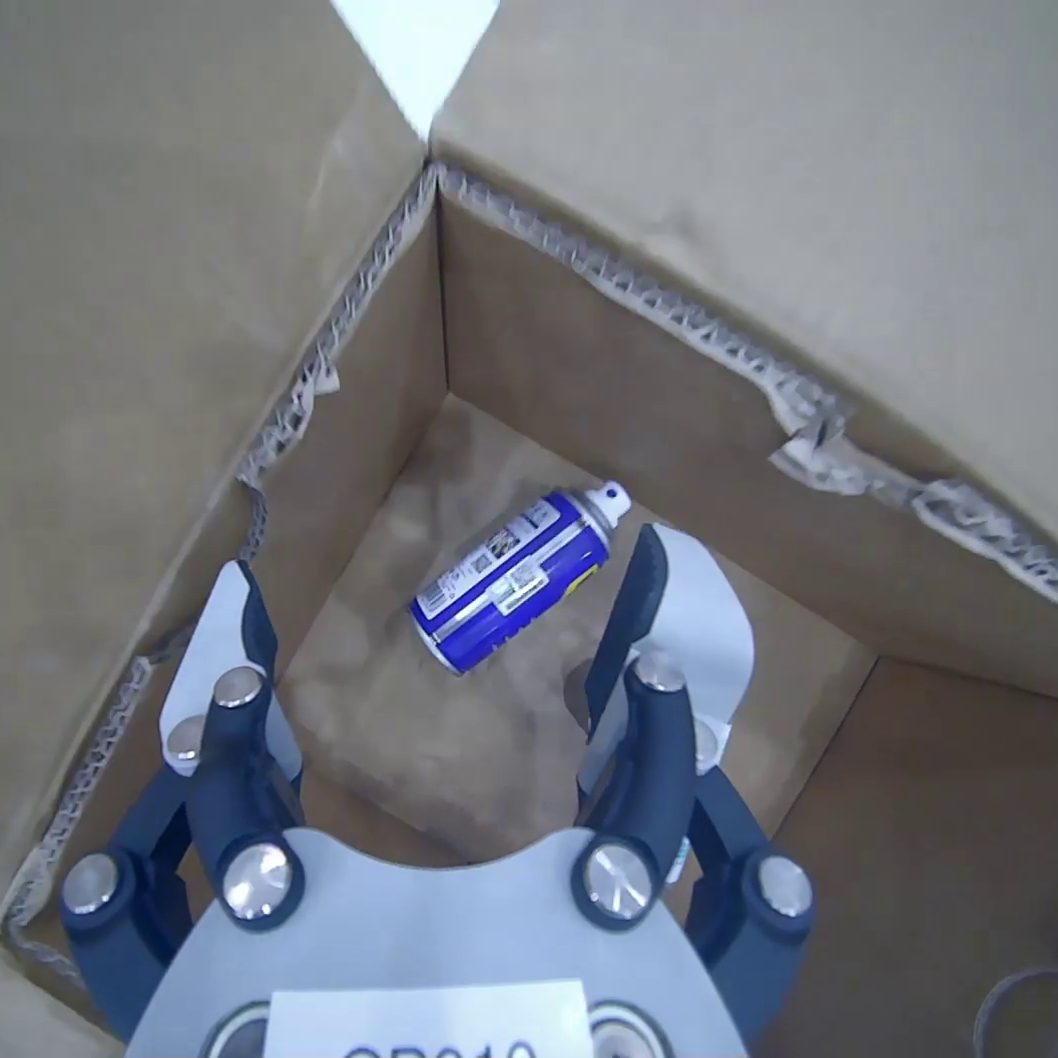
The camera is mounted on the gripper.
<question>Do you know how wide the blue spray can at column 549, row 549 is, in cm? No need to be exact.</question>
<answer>4 centimeters</answer>
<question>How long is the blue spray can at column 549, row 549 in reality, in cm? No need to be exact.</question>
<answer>12 centimeters</answer>
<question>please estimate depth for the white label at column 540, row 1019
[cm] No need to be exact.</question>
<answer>5 centimeters</answer>
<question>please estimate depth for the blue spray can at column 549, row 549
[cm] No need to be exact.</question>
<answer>22 centimeters</answer>
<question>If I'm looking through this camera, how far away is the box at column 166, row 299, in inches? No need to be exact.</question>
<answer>3 inches</answer>
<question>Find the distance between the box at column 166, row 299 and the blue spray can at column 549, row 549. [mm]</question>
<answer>174 millimeters</answer>
